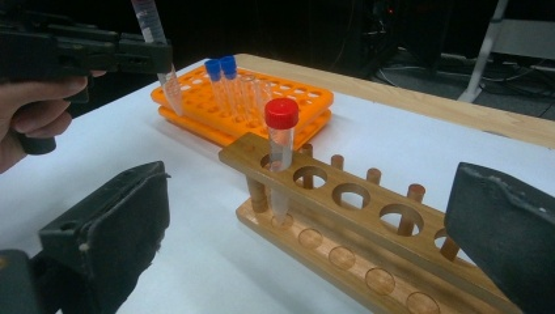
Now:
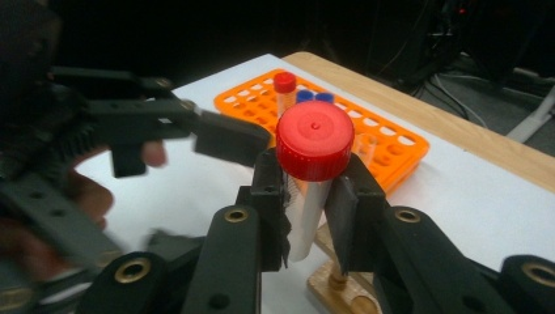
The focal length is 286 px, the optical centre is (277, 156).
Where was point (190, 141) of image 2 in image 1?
[135, 135]
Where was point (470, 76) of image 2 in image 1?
[410, 66]
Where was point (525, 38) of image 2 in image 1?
[443, 25]
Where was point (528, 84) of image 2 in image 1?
[459, 66]
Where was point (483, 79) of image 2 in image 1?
[421, 67]
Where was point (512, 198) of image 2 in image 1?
[409, 128]
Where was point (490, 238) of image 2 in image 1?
[391, 159]
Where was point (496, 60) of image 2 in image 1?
[426, 48]
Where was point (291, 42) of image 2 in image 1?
hidden
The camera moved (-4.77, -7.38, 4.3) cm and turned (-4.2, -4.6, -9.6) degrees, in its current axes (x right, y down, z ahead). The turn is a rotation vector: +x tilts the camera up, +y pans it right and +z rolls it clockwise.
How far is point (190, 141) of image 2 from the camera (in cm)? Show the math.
In image 1: (135, 135)
Lens distortion: small
With the camera's turn undone = (135, 135) rotated by (4.2, 4.6, 9.6) degrees = (168, 94)
Disparity in y = 94 - 141 = -47 px
Pixels from centre = 94 - 156 = -62 px
Depth = (focal length × move down - pixels from centre × move ahead) / disparity = (286 × (-7.38) - (-62) × 4.3) / (-47) = (-2110.68 - (-266.6)) / (-47) = -1844.08 / (-47) = 39.2 cm
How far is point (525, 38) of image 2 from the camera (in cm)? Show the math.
In image 1: (443, 25)
Lens distortion: small
With the camera's turn undone = (443, 25) rotated by (4.2, 4.6, 9.6) degrees = (506, 25)
Disparity in x = 506 - 525 = -19 px
Pixels from centre = 506 - 277 = 229 px
Depth = (focal length × move right - pixels from centre × move ahead) / disparity = (286 × (-4.77) - 229 × 4.3) / (-19) = (-1364.22 - 984.7) / (-19) = -2348.92 / (-19) = 123.6 cm
